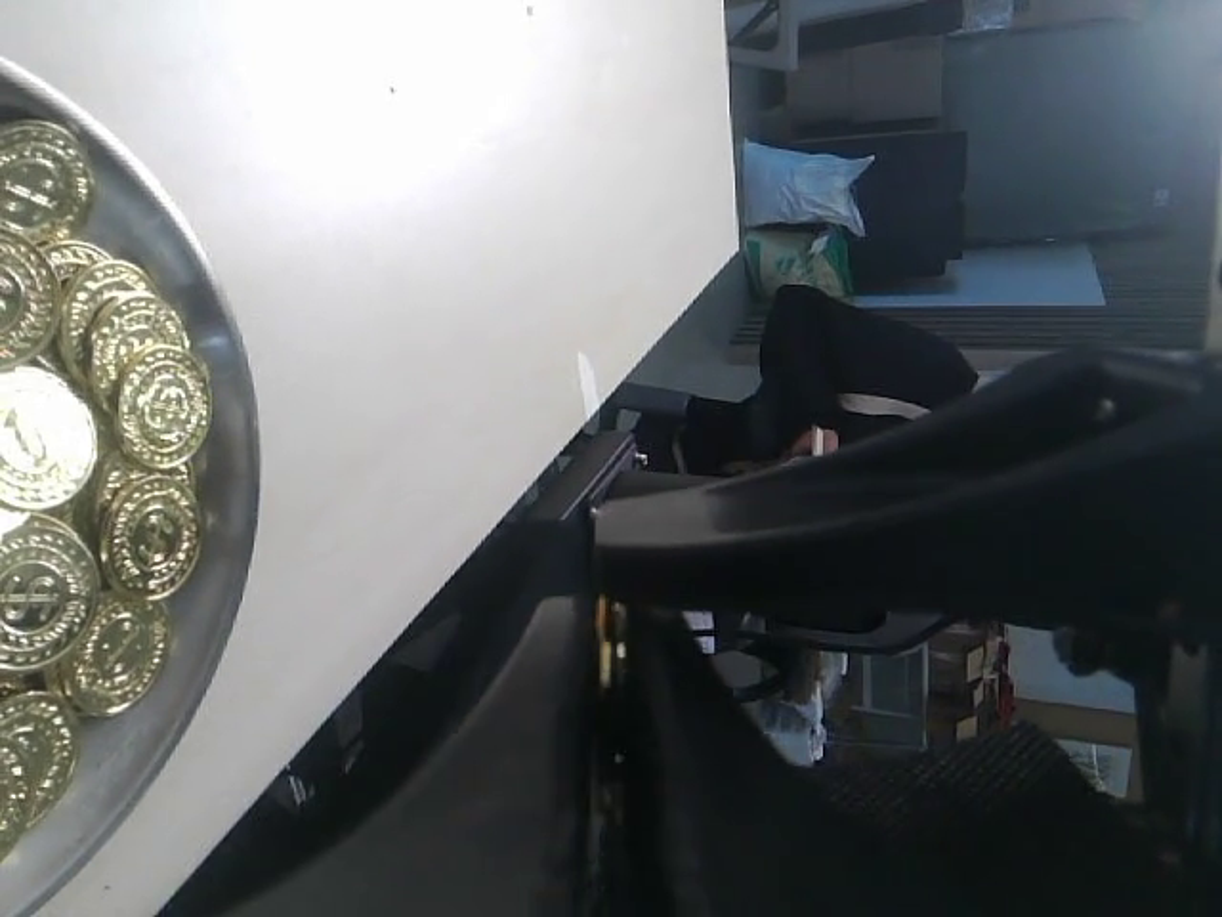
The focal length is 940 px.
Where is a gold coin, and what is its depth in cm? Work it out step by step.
Position in the image: (163, 409)
Endpoints: (163, 346), (163, 469)
Size in the image = 469 - 346 = 123 px
Actual size ≈ 3.3 cm
Distance = focal length · actual size / size in the image = 940 · 3.3 / 123 = 25.2 cm
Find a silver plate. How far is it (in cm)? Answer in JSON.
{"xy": [138, 224], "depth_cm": 24.5}
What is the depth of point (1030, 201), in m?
3.575
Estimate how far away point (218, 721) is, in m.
0.295
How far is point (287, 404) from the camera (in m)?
0.318
